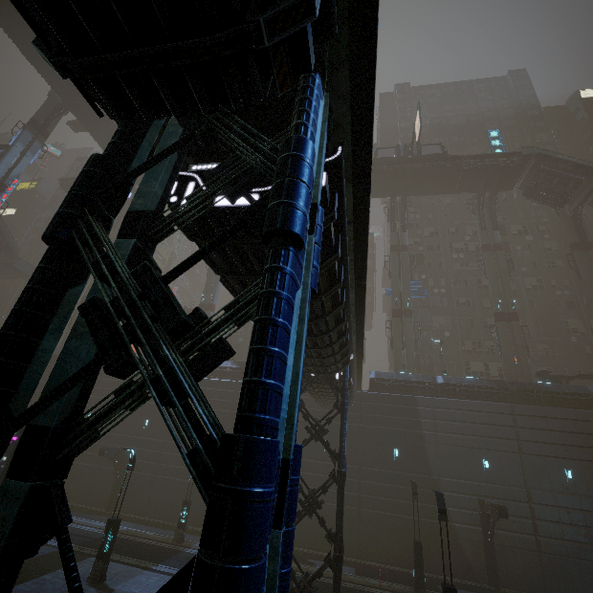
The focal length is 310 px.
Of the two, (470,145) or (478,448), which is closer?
(478,448)

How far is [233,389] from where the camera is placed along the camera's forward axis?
30097 millimetres

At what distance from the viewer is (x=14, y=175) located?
110 feet

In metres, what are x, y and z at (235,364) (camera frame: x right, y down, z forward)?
(-6.30, 7.10, 31.78)

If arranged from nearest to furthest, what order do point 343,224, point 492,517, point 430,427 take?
point 343,224 < point 492,517 < point 430,427

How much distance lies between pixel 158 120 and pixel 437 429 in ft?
92.8

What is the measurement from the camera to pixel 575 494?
22333 millimetres

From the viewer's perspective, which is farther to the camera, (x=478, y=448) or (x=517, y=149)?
(x=517, y=149)

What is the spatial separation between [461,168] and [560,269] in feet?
66.1

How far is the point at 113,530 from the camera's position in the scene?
1512 cm

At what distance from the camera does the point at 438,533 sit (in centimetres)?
2238

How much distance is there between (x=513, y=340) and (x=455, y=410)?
475 inches

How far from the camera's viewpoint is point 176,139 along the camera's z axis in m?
5.28

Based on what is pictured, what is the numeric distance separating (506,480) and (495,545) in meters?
4.33

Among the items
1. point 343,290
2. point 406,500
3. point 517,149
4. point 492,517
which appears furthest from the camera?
point 517,149

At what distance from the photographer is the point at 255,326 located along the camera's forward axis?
2499 mm

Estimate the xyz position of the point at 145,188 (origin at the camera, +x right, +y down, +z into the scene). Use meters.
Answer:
(-2.37, -1.69, 4.80)

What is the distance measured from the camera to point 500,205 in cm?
4716

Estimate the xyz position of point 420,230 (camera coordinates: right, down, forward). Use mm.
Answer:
(18593, -9962, 45906)

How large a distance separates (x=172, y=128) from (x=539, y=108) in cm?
7141

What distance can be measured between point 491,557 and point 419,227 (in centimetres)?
3826

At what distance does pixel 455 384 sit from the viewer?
27224 millimetres

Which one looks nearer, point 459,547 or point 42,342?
point 42,342
